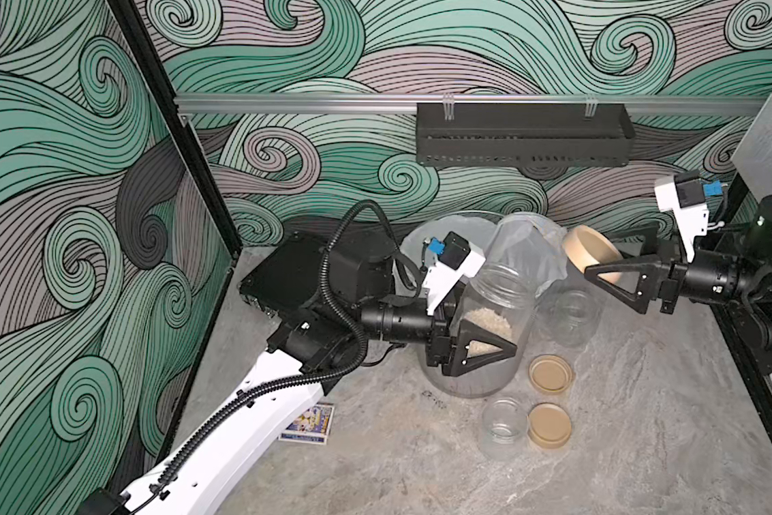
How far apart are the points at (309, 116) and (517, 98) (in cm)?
42.6
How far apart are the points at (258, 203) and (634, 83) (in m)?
0.87
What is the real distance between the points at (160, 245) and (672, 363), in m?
1.06
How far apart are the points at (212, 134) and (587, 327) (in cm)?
87.6
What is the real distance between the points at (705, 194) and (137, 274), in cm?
92.0
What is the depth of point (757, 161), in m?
1.00
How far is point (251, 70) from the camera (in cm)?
94.5
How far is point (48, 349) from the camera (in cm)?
70.1
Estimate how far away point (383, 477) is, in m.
0.87
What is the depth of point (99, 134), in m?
0.80
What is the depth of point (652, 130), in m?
1.04
